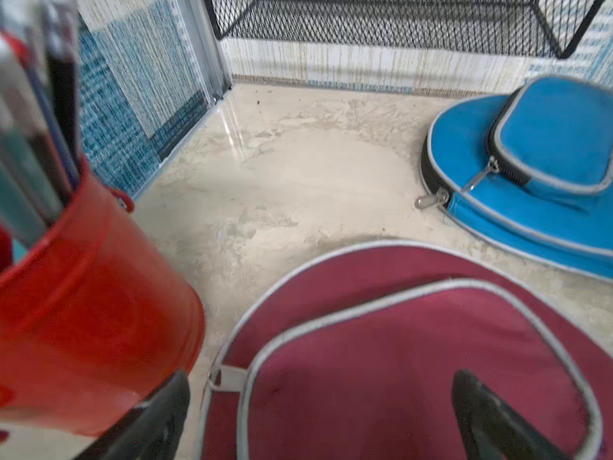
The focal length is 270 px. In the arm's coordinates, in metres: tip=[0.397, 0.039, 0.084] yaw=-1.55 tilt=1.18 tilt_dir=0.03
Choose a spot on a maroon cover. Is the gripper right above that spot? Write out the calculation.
Maroon cover: at (349, 391)
Where the gripper would land: (325, 404)
Gap right in the picture ≈ 0.011 m
Gap up in the picture ≈ 0.005 m
Picture right, in the arm's axes = (cos(yaw), sin(yaw)) = (cos(-1.55), sin(-1.55)) = (0.021, -1.000)
Picture up, in the arm's axes = (-sin(yaw), cos(yaw)) = (1.000, 0.021)
Move = gap right × picture right + gap up × picture up = 0.011 × (0.021, -1.000) + 0.005 × (1.000, 0.021) = (0.005, -0.011) m
Target = tip + move = (0.397, 0.039) + (0.005, -0.011) = (0.402, 0.028) m
Length of the move = √(0.005² + (-0.011)²) = 0.012 m
Lined up (within 0.02 m)? 0.012 < 0.02, so yes
